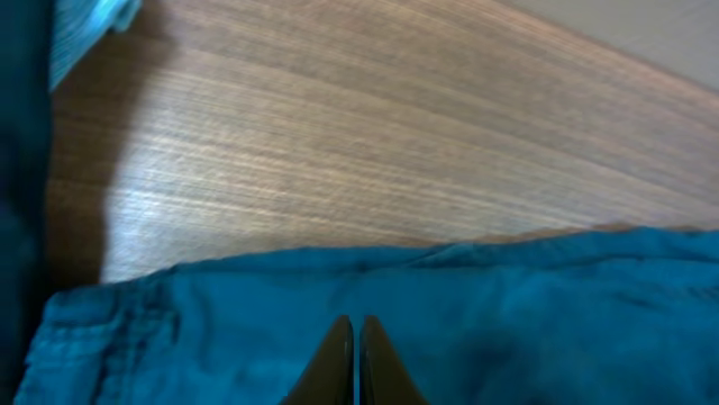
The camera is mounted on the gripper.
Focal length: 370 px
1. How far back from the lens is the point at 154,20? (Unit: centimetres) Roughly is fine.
I'd estimate 18 centimetres.
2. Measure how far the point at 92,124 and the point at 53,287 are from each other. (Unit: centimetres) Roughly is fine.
It's about 7 centimetres.
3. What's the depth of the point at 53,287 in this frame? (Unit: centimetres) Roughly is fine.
The camera is 14 centimetres from the point at 53,287.
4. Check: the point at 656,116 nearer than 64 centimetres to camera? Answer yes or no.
Yes.
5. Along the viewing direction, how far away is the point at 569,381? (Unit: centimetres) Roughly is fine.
The depth is 20 centimetres.
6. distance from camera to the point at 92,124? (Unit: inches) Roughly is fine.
The camera is 6 inches from the point at 92,124.
